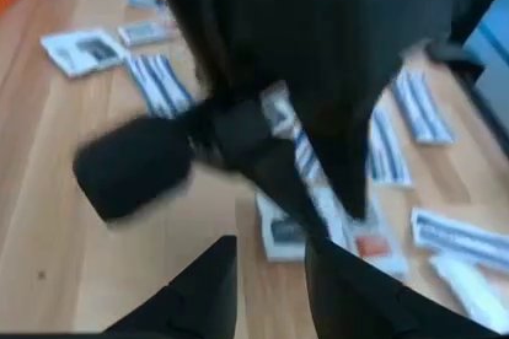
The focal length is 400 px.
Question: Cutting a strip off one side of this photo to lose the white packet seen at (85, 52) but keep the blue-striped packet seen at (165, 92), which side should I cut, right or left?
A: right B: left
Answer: B

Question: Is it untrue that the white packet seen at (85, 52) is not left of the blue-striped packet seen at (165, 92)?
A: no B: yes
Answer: B

